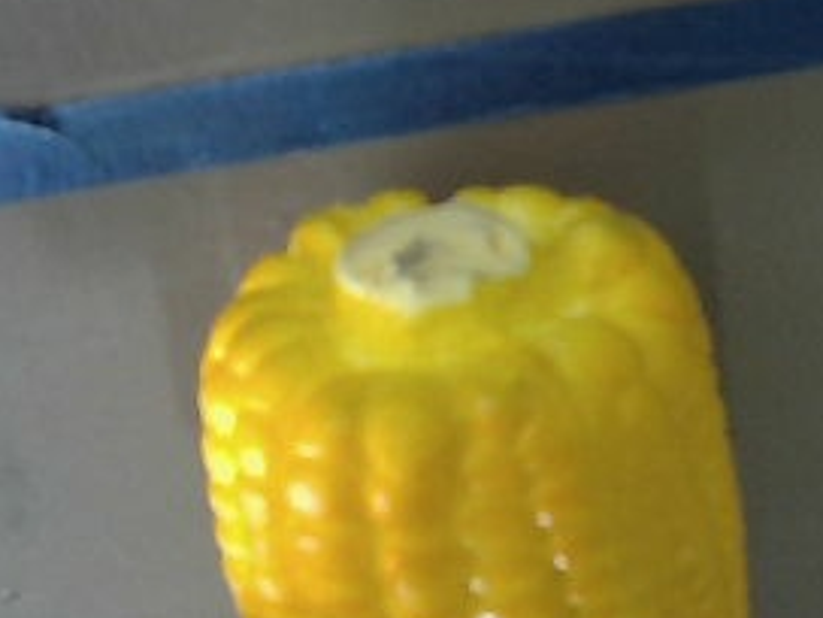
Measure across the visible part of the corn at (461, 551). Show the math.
Actual size ≈ 5.0 cm
Edges: (225, 563), (741, 538)
Size in the image = sqrt((741 - 225)^2 + (563 - 538)^2) = 517 px
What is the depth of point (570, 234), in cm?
13.3
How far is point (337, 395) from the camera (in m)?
0.121
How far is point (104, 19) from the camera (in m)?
0.138
